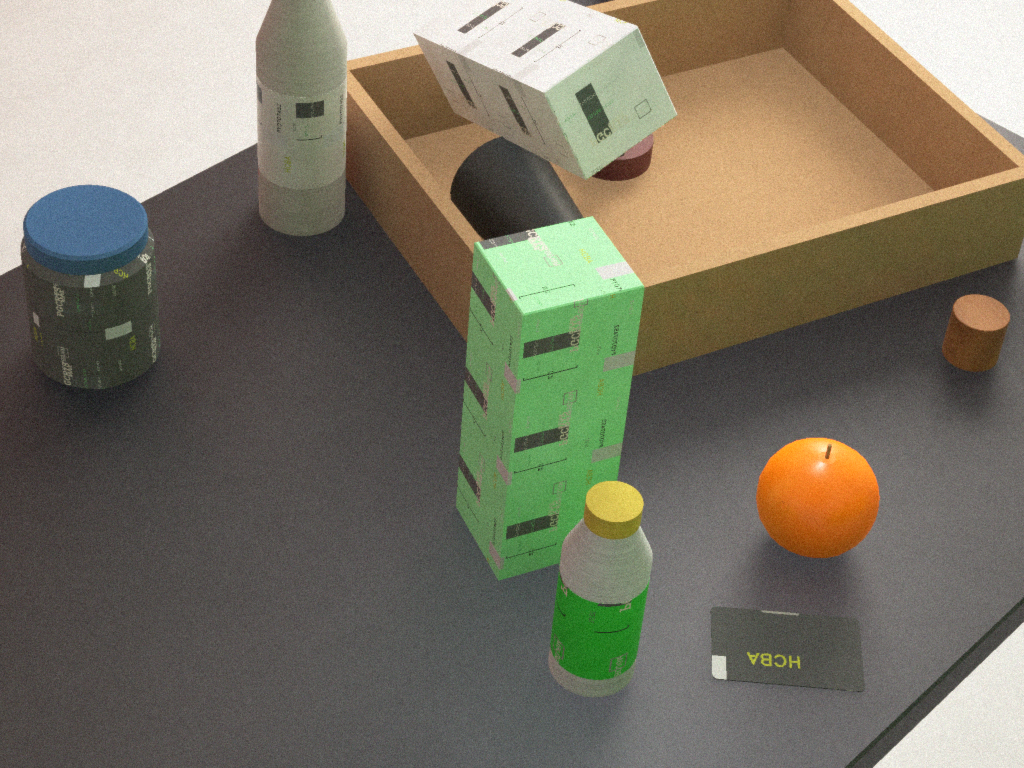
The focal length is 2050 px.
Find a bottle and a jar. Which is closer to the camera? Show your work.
Bottle: pixel (601, 594), depth ≈ 107.5 cm
Jar: pixel (90, 286), depth ≈ 122.5 cm
Depths: 107.5 < 122.5
Answer: bottle
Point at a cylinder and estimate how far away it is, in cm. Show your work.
Position in the image: (975, 333)
Edge pixels: (965, 369), (986, 296)
Size in the image = √((986 − 965)² + (369 − 296)²) = 76 px
Real size ≈ 5.0 cm
Depth = focal length × real size / size in the image = 2050 × 5.0 / 76 = 134.9 cm
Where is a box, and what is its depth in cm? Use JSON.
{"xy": [548, 78], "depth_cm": 126.8}
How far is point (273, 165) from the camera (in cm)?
138.2
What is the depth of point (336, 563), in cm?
119.3
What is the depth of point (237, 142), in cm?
260.3
